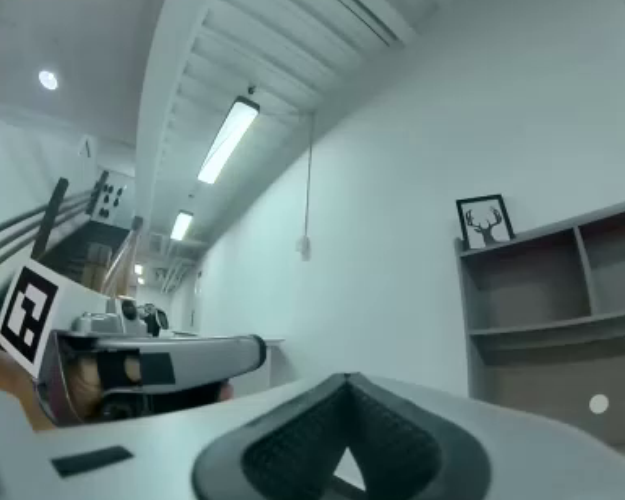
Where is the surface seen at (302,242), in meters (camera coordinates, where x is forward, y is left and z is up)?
(1.575, 0.063, 0.047)

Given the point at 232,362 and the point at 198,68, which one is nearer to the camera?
the point at 232,362

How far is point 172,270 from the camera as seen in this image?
5269mm

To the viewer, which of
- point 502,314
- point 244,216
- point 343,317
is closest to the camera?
point 502,314

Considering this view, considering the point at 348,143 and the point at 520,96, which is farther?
the point at 348,143

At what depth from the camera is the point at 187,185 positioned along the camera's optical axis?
329.8cm

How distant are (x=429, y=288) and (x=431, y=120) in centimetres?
75.5

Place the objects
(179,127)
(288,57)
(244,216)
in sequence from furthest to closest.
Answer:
(244,216)
(179,127)
(288,57)

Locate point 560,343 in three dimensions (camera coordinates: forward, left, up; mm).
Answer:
(404, -611, -236)

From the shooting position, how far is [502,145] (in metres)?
0.66

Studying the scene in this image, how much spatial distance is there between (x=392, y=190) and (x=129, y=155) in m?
3.40

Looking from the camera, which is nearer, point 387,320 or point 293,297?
point 387,320

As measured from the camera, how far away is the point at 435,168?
34.84 inches

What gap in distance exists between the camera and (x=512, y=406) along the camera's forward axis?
46.4 centimetres

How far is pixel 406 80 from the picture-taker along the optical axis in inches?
45.34

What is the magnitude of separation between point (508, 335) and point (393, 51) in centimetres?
176.8

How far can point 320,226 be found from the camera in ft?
4.90

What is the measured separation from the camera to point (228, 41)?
1513 millimetres

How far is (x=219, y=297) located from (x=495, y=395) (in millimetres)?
3086

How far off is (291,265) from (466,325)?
1.26 meters

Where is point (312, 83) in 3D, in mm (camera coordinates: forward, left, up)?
(1855, 32, 1404)

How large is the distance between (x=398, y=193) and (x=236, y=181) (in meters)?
2.65

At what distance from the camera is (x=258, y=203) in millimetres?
2603
